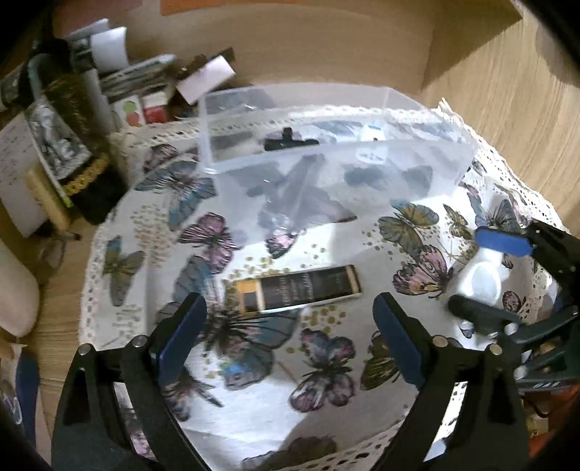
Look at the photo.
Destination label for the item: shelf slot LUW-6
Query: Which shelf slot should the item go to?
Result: Shelf slot LUW-6
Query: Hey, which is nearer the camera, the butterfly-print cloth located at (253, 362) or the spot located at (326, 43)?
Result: The butterfly-print cloth
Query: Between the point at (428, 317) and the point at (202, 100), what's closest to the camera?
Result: The point at (428, 317)
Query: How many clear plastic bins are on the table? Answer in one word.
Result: One
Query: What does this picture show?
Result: A black gripper reaches over a table covered with a butterfly-patterned cloth, where a small shiny black and gold item lies in front of a clear plastic bin.
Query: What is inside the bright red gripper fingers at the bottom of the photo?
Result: The gripper fingers at the bottom are black, not red, and they aren't holding anything.
